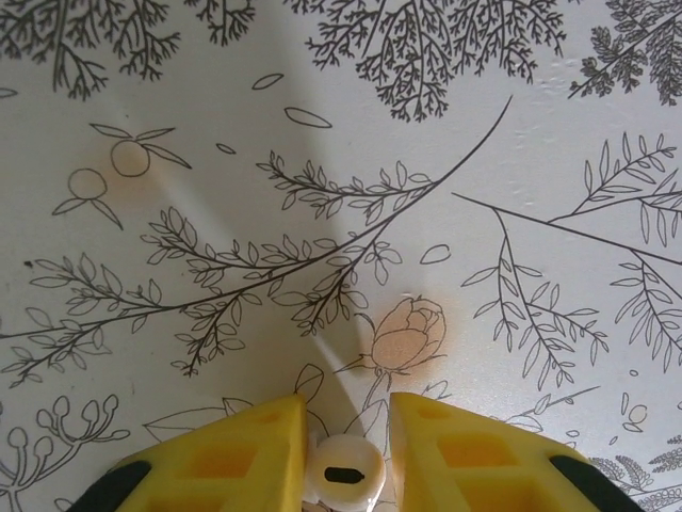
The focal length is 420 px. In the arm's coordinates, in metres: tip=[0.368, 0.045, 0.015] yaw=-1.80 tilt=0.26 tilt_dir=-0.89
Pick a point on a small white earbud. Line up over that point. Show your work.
Small white earbud: pixel (342, 475)
Where the gripper would land: (346, 405)
Gap right in the image ~ -0.002 m
Gap up in the image ~ -0.012 m
Image right, in the arm's axes = (cos(yaw), sin(yaw)) = (cos(-1.80), sin(-1.80)) = (-0.227, -0.974)
Image up, in the arm's axes = (-sin(yaw), cos(yaw)) = (0.974, -0.227)
Move = gap right * image right + gap up * image up = -0.002 * (-0.227, -0.974) + (-0.012) * (0.974, -0.227) = (-0.011, 0.005) m
Target = tip + move = (0.368, 0.045) + (-0.011, 0.005) = (0.357, 0.050) m
Length of the move = sqrt((-0.011)**2 + 0.005**2) = 0.012 m
Lined up before the move (within 0.02 m)? 0.012 < 0.02, so yes
